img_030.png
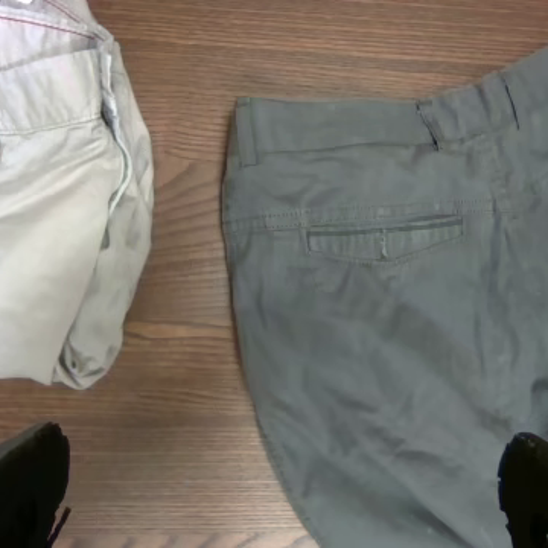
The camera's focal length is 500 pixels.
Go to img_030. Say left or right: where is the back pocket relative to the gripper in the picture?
right
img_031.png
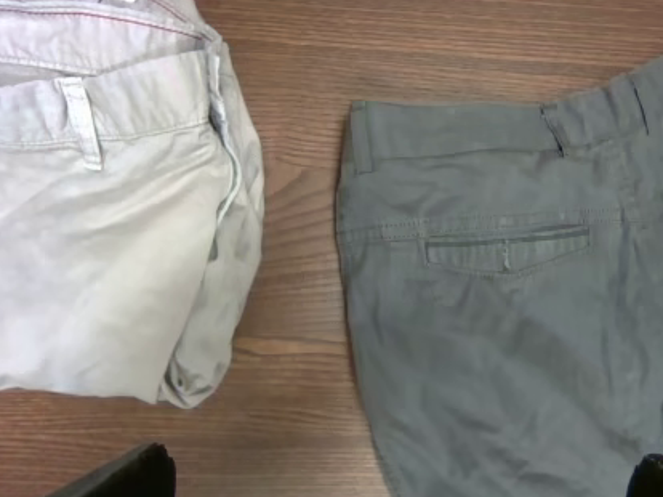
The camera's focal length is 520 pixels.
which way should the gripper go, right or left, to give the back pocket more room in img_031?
left
